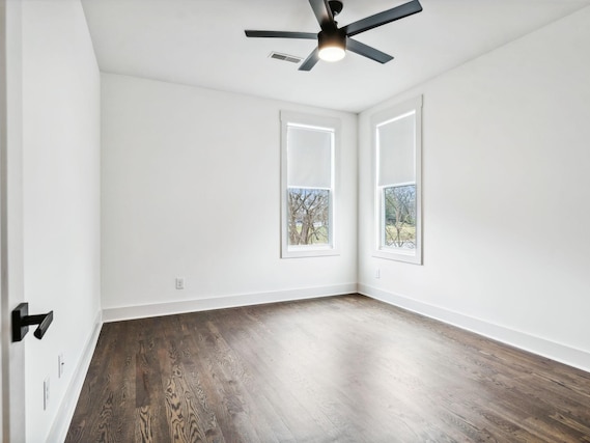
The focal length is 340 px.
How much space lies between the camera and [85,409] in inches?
81.9

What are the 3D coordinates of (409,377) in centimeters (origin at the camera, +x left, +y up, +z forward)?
(-83, -113, 249)

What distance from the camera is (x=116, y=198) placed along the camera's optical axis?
3.84 m

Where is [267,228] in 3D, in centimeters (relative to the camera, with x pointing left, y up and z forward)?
(37, -10, 462)

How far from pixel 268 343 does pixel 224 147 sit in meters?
2.46

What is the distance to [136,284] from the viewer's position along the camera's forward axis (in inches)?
154

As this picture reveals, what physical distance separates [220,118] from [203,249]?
5.40 ft

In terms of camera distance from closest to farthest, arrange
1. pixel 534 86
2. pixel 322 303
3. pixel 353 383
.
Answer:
pixel 353 383, pixel 534 86, pixel 322 303

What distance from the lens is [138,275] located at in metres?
3.92

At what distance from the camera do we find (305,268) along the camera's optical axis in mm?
4874

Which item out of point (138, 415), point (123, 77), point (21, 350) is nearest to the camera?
point (21, 350)

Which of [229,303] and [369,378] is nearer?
[369,378]

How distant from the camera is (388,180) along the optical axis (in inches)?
185

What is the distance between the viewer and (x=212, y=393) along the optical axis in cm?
226

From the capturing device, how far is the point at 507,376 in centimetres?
250

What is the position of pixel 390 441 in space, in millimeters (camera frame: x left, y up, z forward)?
(-495, -1140, 1784)

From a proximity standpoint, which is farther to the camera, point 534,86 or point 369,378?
point 534,86

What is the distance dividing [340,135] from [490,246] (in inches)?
105

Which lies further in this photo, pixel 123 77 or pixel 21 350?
pixel 123 77

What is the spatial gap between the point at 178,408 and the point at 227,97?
3542 millimetres

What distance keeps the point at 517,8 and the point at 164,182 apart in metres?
3.73

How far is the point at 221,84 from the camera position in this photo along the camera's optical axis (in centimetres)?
413

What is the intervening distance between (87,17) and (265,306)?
3442 millimetres
